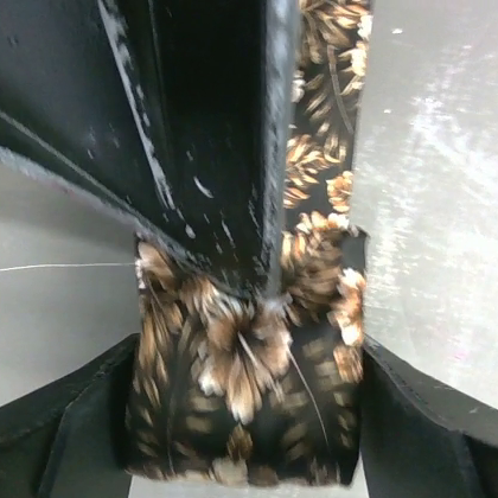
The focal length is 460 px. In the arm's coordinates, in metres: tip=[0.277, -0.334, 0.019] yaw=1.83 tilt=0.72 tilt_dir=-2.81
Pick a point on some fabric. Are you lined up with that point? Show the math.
Fabric: pixel (244, 391)
Spot straight below the gripper: (247, 344)
Error right in the picture ≈ 0.002 m
Error up in the picture ≈ 0.000 m
Picture right, in the arm's axes = (cos(yaw), sin(yaw)) = (cos(1.83), sin(1.83)) = (-0.256, 0.967)
Picture up, in the arm's axes = (-sin(yaw), cos(yaw)) = (-0.967, -0.256)
Move = error right × picture right + error up × picture up = 0.002 × (-0.256, 0.967) + 0.000 × (-0.967, -0.256) = (-0.001, 0.002) m
Target = tip + move = (0.277, -0.334) + (-0.001, 0.002) = (0.276, -0.332) m
Distance to move = √((-0.001)² + 0.002²) = 0.002 m
Lined up (within 0.02 m)? 0.002 < 0.02, so yes
